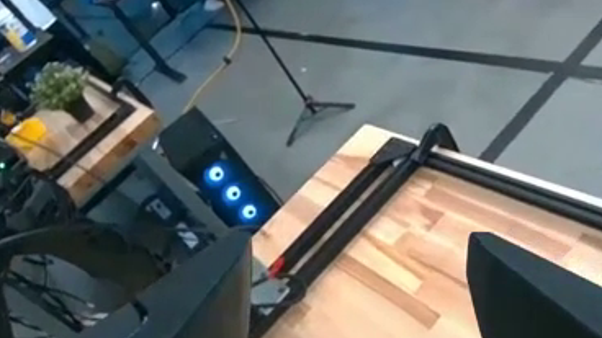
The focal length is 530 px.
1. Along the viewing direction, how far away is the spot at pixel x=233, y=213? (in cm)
Looks like 222 centimetres.
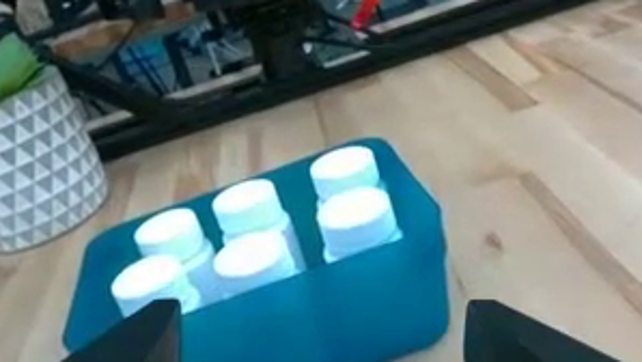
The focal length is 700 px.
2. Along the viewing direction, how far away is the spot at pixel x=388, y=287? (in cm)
Looks like 31 centimetres.
